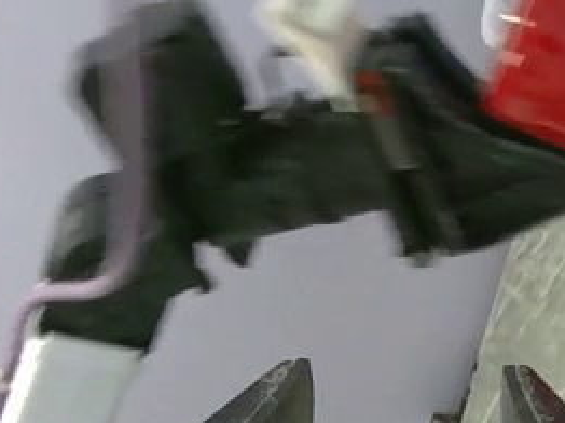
Operator: What's the distance to pixel <221, 275> from the camera position? Roughly is fine.
Robot: 86 cm.
Operator: What's the distance to pixel <305, 100> from the camera position? Roughly is fine.
Robot: 40 cm.
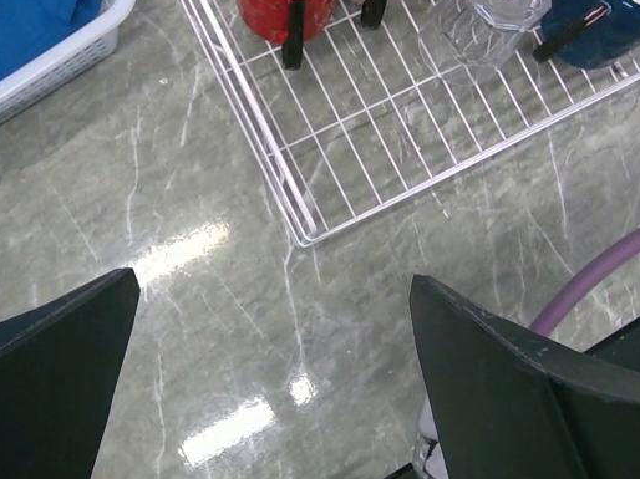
Operator: What's the distance to pixel <536, 460> from the camera position? Roughly is fine.
Robot: 8 cm.
Operator: What's the distance to pixel <326, 173> from the camera position? Roughly is fine.
Robot: 47 cm.
